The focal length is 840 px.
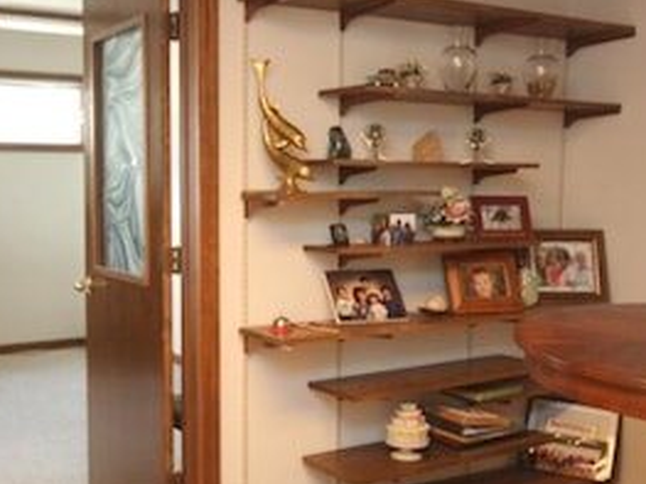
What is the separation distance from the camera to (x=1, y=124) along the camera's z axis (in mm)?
6574

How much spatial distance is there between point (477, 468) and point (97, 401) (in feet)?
5.23

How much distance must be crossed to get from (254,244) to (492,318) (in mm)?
970

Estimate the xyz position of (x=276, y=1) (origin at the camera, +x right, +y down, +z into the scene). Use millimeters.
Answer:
(-158, -804, 2802)

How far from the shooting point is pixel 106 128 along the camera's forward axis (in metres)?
3.37

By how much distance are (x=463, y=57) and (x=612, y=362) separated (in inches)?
66.8

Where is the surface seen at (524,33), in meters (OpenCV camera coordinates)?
(0.82, -0.85, 3.46)

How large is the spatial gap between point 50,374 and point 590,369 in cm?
498

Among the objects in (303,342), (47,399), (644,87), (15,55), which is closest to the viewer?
(303,342)

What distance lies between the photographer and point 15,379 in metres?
5.78

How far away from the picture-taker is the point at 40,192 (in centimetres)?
673

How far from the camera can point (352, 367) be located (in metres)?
3.15

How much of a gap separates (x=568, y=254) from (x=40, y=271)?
4.57 m

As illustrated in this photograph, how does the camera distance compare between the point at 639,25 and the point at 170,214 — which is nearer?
the point at 170,214

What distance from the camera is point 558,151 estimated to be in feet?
12.1

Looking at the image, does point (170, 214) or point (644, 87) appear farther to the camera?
point (644, 87)

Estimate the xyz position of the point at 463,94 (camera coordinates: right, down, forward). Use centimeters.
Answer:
(50, -53, 307)

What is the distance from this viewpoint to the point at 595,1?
3596 millimetres

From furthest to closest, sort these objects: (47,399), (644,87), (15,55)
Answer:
(15,55) > (47,399) > (644,87)

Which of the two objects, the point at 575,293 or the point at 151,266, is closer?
the point at 151,266

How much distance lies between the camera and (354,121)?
3.10m

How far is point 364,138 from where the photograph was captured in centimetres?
311

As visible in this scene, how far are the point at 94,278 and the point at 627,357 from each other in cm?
223
